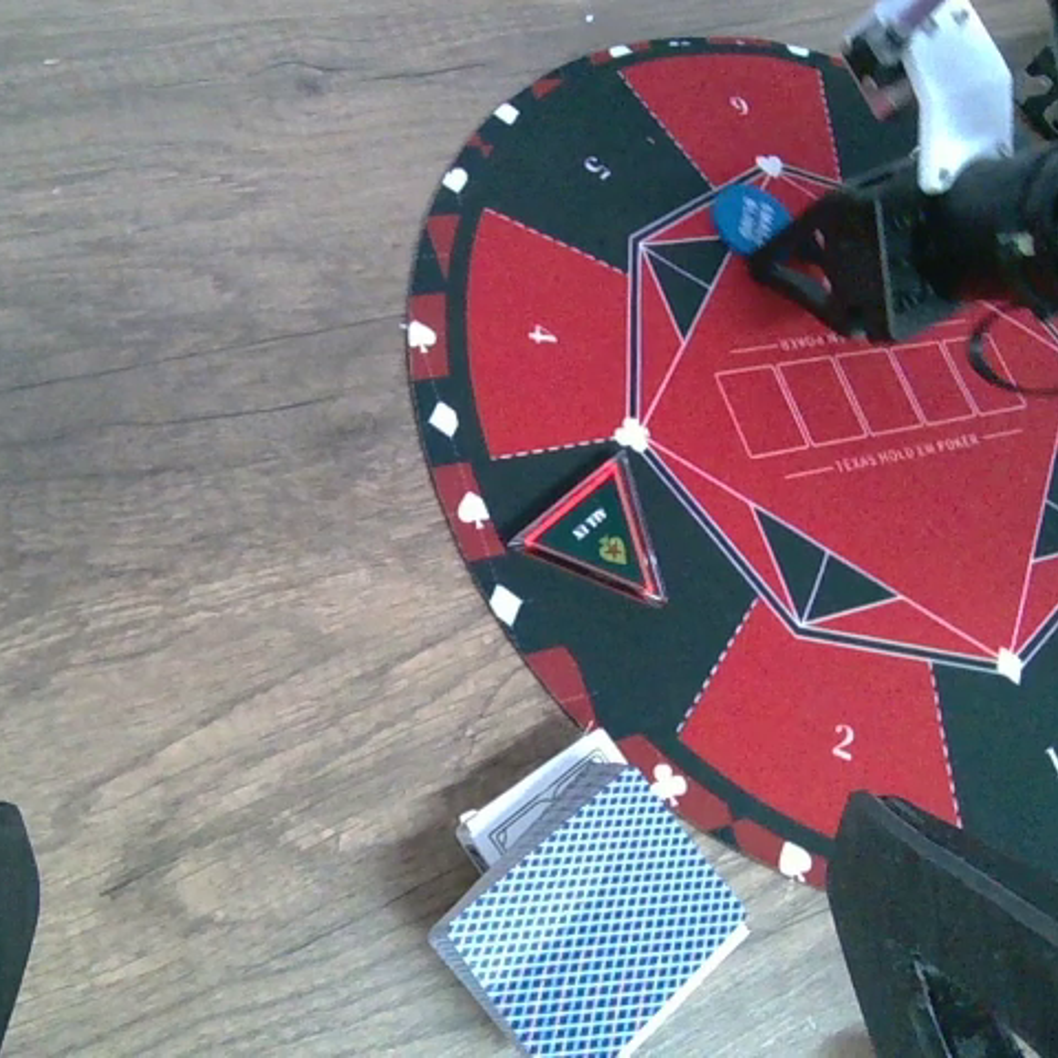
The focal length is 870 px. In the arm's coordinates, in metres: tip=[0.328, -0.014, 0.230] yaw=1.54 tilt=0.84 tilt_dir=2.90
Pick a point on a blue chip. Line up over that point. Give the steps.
Blue chip: at (750, 214)
Spot straight below the gripper: (287, 877)
Offset right in the picture ≈ 0.220 m
Offset up in the picture ≈ 0.319 m
Picture right, in the arm's axes = (cos(yaw), sin(yaw)) = (cos(1.54), sin(1.54)) = (0.031, 1.000)
Picture up, in the arm's axes = (-sin(yaw), cos(yaw)) = (-1.000, 0.031)
Move = offset right * picture right + offset up * picture up = 0.220 * (0.031, 1.000) + 0.319 * (-1.000, 0.031) = (-0.312, 0.230) m
New position = tip + move = (0.328, -0.014) + (-0.312, 0.230) = (0.016, 0.216) m
Distance to move = sqrt((-0.312)^2 + 0.230^2) = 0.388 m
Lined up to begin with (within 0.02 m)? 0.388 >= 0.02, so no
